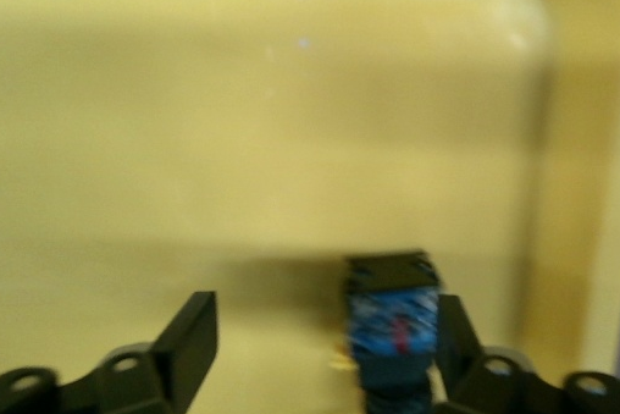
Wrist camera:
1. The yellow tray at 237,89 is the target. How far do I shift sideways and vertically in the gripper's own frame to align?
left 3.3 centimetres and up 7.7 centimetres
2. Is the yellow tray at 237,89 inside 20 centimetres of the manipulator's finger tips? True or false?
true
